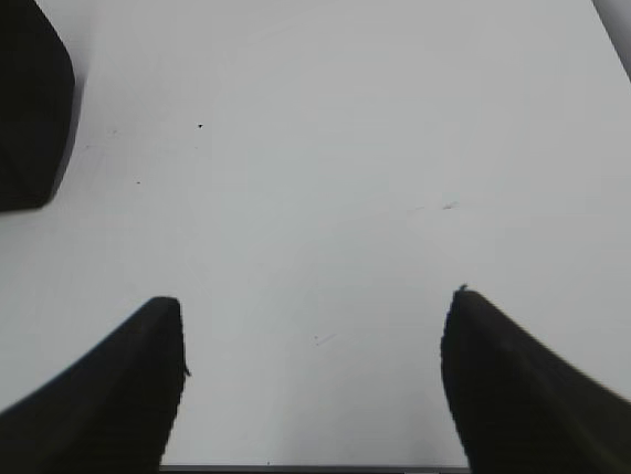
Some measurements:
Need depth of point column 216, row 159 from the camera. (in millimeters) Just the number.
433

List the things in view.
White surface, two dark gripper fingers, black object

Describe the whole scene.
A mostly bare white surface with a few small dark specks and faint marks fills the view. Two dark gripper fingers reach in from the lower left and lower right corners. Part of a black object with a rounded corner shows at the upper left edge.

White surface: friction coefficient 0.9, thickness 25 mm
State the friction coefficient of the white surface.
The friction coefficient of the white surface is 0.9.

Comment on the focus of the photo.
The gripper fingers in the foreground look blurry, while the marks on the surface are somewhat clearer.

